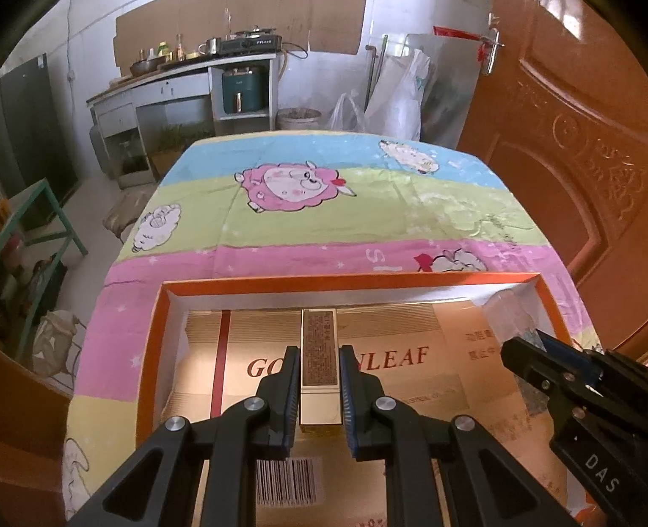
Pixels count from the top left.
More than 28 cm between the camera and the tray at pixel 408,282? Reply YES or NO.
NO.
Between the stiff gold box at pixel 318,363 and the spot at 520,248, which is at greater depth? Reply in plain English.
Of the stiff gold box at pixel 318,363 and the spot at 520,248, the one with the larger depth is the spot at 520,248.
How far away from the viewer does the spot at 468,391 sit in centimeters? Reply in plain English.
From the look of it, the spot at 468,391 is 13.5 cm from the camera.
I need the actual distance from the stiff gold box at pixel 318,363 to the spot at 110,314, not the on-screen one. Report lengths in centimeters. Reply in plain English.
In the real scene, the stiff gold box at pixel 318,363 and the spot at 110,314 are separated by 17.4 cm, point to point.
